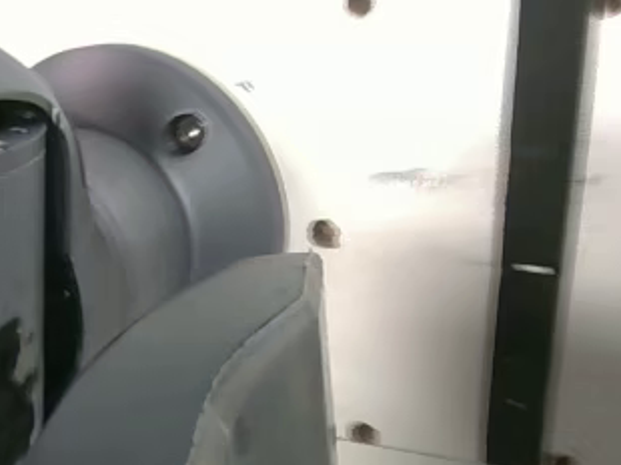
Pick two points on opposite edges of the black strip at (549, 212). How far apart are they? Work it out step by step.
True span ≈ 1.9 cm
Endpoints: (505, 209), (575, 214)
Apparent span = √((575 - 505)² + (214 - 209)²) = 70 px
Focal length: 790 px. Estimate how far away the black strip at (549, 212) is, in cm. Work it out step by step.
Distance = focal length × true span / apparent span = 790 × 1.9 / 70 = 21.4 cm
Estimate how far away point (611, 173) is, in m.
0.205
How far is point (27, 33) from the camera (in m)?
0.245
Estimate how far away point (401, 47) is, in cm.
21.0
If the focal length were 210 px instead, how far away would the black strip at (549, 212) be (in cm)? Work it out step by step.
Distance = focal length × true span / apparent span = 210 × 1.9 / 70 = 5.7 cm
